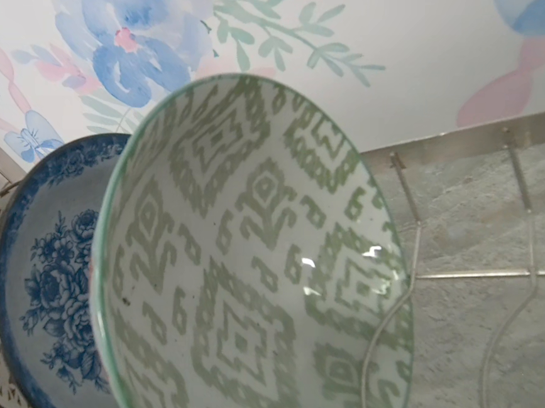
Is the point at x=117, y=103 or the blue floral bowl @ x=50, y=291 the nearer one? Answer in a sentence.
The blue floral bowl @ x=50, y=291 is nearer the lens.
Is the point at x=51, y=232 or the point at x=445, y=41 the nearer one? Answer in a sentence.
The point at x=51, y=232 is nearer the lens.
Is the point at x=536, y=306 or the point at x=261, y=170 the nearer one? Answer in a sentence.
The point at x=261, y=170 is nearer the lens.
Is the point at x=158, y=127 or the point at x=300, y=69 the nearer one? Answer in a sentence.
The point at x=158, y=127 is nearer the lens.
